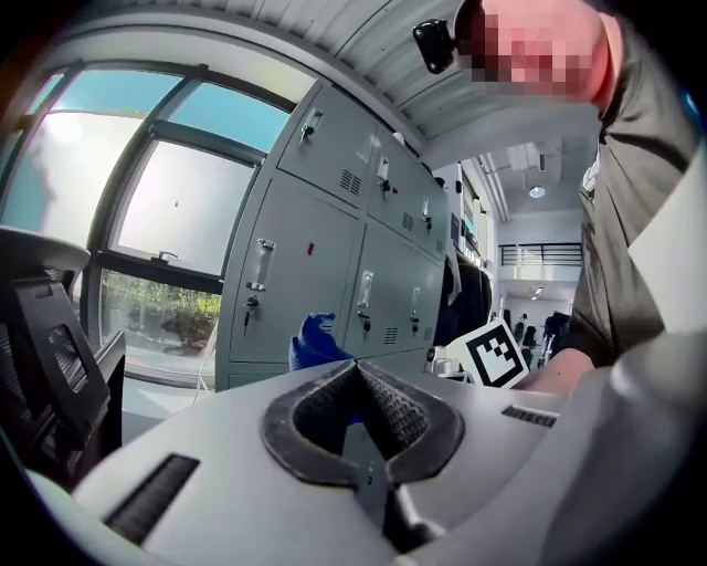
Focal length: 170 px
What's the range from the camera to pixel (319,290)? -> 16.1 in.
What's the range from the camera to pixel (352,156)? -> 17.8 in.
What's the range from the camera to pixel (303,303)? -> 15.2 in.
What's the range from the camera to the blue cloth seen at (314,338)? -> 6.1 in.
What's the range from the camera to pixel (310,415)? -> 2.6 in.
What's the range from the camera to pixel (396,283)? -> 23.0 in.
